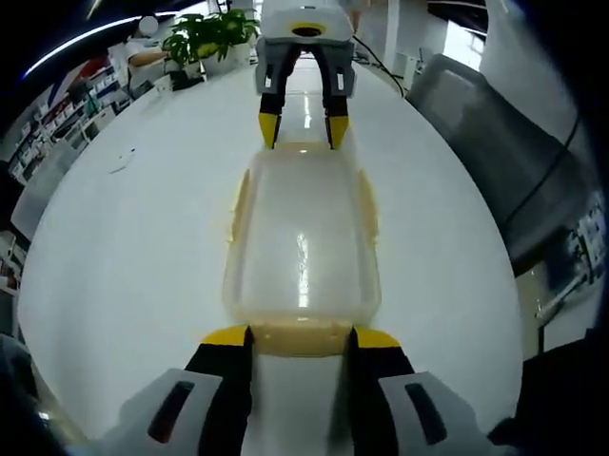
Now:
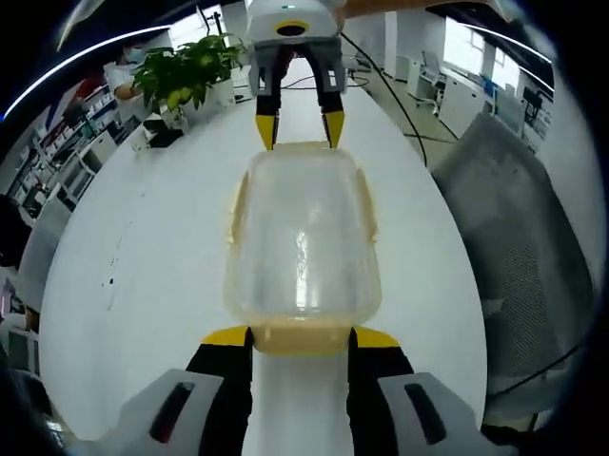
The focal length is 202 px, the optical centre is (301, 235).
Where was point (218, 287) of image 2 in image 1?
[239, 123]
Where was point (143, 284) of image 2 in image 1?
[166, 140]
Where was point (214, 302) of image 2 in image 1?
[235, 130]
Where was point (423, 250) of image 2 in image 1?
[396, 119]
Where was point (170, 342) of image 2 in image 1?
[184, 159]
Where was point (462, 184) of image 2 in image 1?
[427, 101]
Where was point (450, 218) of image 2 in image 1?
[418, 115]
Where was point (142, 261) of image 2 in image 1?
[168, 131]
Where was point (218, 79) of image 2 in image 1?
[239, 41]
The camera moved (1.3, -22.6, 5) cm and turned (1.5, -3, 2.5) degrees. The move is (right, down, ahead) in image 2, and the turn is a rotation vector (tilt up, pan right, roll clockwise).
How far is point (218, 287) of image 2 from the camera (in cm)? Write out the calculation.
Same point in image 1: (239, 123)
Lens distortion: too large to triangulate
Depth by eye: about 22.6 cm
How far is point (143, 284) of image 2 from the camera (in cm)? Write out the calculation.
Same point in image 1: (166, 140)
Lens distortion: too large to triangulate
Depth by eye: about 23.2 cm
